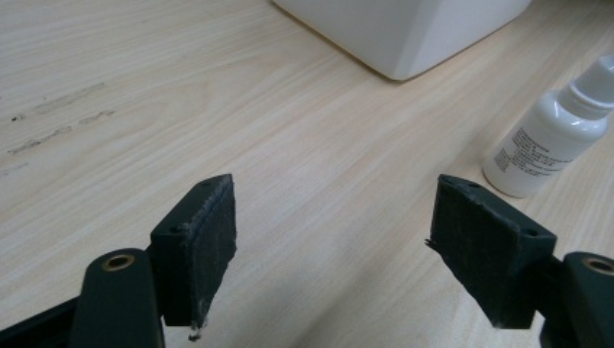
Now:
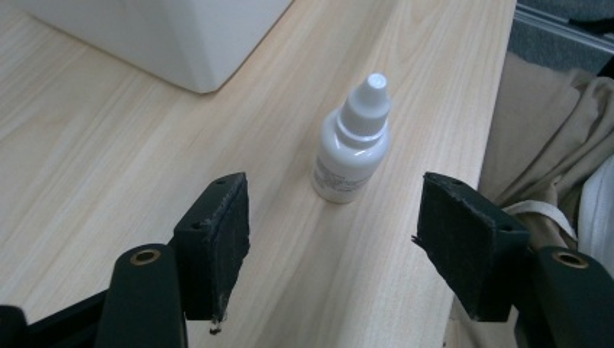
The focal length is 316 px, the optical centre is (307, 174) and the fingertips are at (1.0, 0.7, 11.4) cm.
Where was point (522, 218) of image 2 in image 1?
out of view
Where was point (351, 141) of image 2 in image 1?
[582, 105]
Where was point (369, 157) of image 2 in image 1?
[594, 129]
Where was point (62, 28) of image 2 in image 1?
[293, 11]
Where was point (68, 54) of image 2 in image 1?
[288, 30]
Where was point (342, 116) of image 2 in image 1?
[579, 80]
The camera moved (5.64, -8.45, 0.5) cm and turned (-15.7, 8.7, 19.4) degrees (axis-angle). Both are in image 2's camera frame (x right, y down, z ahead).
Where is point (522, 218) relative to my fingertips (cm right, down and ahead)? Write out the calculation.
Match in image 1: out of view, so can't triangulate
Depth by eye ≈ 29.4 cm
Right of the camera ≈ 20.2 cm
Down from the camera ≈ 4.2 cm
Offset = (right, down, depth) - fingertips = (20.2, 4.2, 29.4) - (1.0, 0.7, 11.4) = (19.2, 3.5, 18.0) cm
If I closed now, would that point be between the fingertips? no
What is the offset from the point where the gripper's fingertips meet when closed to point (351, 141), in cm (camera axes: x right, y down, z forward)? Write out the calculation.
Match in image 1: (582, 105)
Lens distortion: small
Without the rotation = (582, 105) rotated by (15.7, -8.7, -19.4) degrees = (486, -65)
Shift in y = -65 - 141 = -206 px
Pixels from centre = -65 - 174 = -239 px
Depth = (focal length × move down - pixels from centre × move ahead) / shift = (316 × (-8.45) - (-239) × 0.5) / (-206) = (-2670.2 - (-119.5)) / (-206) = -2550.7 / (-206) = 12.4 cm
Right of the camera = (x - centre x) × depth / focal length = (351 - 307) × 12.4 / 316 = 1.7 cm
Down from the camera = (y - centre y) × depth / focal length = (141 - 174) × 12.4 / 316 = -1.3 cm
Offset = (right, down, depth) - fingertips = (1.7, -1.3, 12.4) - (1.0, 0.7, 11.4) = (0.7, -2.0, 1.0) cm
If I closed now, would that point be between the fingertips? no
